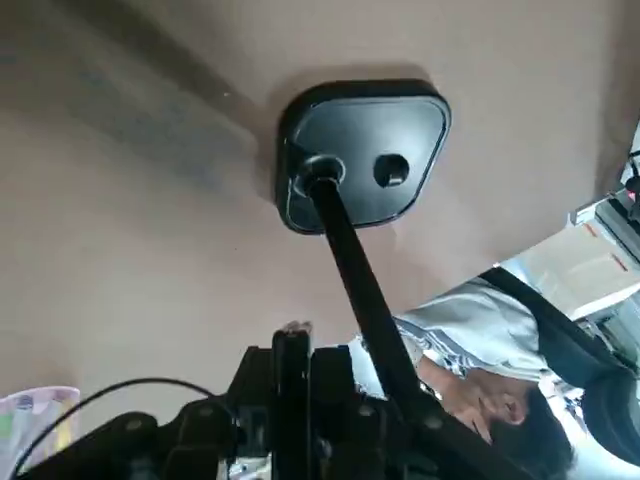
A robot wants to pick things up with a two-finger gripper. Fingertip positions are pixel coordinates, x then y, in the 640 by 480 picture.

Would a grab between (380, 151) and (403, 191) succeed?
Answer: Yes

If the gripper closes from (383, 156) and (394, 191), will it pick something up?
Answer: Yes

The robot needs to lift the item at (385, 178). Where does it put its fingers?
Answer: [[391, 190], [396, 154]]

